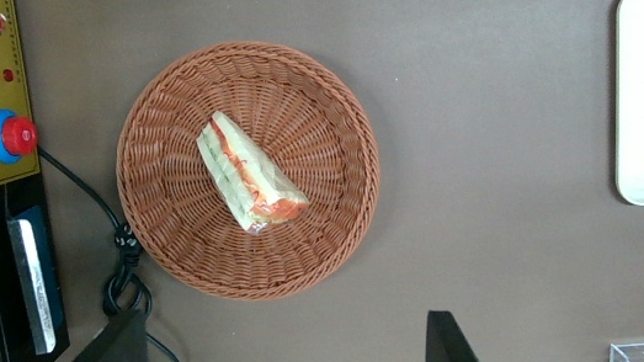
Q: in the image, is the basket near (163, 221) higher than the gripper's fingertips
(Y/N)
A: Y.
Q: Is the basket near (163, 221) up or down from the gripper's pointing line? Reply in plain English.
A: It's down.
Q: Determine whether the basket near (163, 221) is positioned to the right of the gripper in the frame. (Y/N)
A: N
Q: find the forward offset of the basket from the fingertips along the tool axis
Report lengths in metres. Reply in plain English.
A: Around 0.394 m to go.
